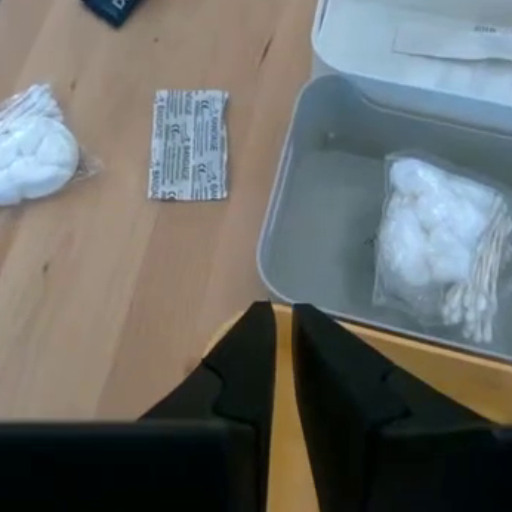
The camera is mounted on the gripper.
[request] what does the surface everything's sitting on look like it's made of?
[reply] it looks like it's made of light brown wood.
[request] Quick check: the silvery printed sachet @ (188,163) wider than 0.038 m? Return a boolean.
[reply] True
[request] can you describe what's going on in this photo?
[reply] a dark gripper points down over a wooden surface, with an open grey container on the right holding a clear bag of cotton balls and swabs. another bag of cotton items lies on the left, next to a flat packet printed with black text. part of a dark item shows at the top edge, and there's something yellow-orange beneath the gripper.
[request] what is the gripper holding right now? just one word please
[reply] nothing
